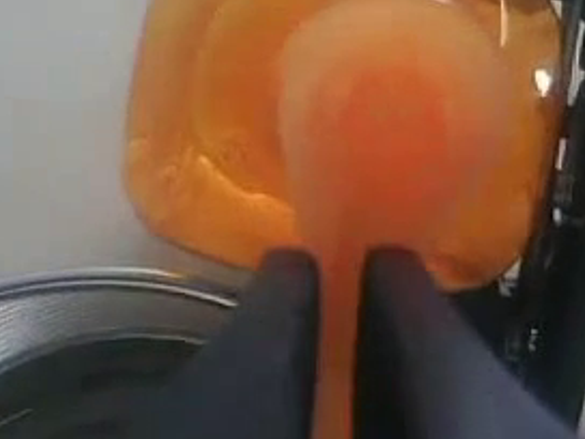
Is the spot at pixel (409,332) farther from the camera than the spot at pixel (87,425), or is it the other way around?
The spot at pixel (87,425).

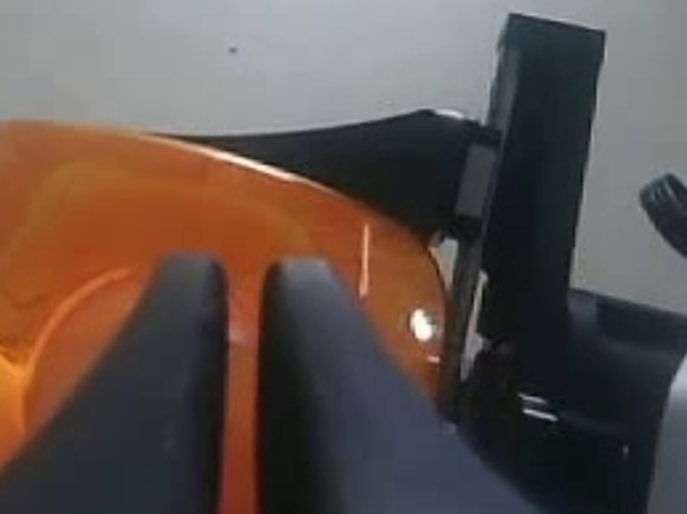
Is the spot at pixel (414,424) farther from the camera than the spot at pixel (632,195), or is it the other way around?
The spot at pixel (632,195).

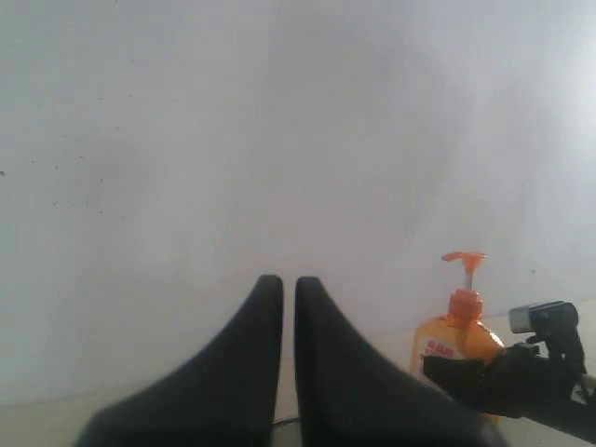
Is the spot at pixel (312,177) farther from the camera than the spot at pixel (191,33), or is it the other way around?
The spot at pixel (312,177).

